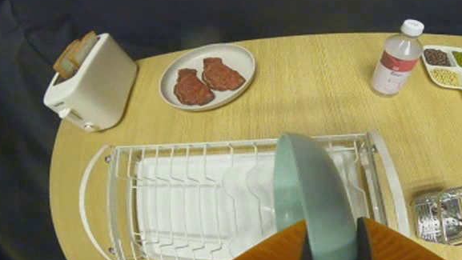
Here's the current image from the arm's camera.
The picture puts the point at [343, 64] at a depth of 46.0 centimeters.
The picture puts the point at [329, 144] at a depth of 38.4 centimeters.
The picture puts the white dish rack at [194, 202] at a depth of 41.3 centimeters.
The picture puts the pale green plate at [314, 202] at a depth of 11.9 centimeters.
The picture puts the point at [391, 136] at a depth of 37.2 centimeters.
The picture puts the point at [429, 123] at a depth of 35.9 centimeters.
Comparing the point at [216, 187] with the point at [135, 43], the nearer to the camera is the point at [216, 187].
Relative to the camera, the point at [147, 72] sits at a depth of 58.9 centimeters.
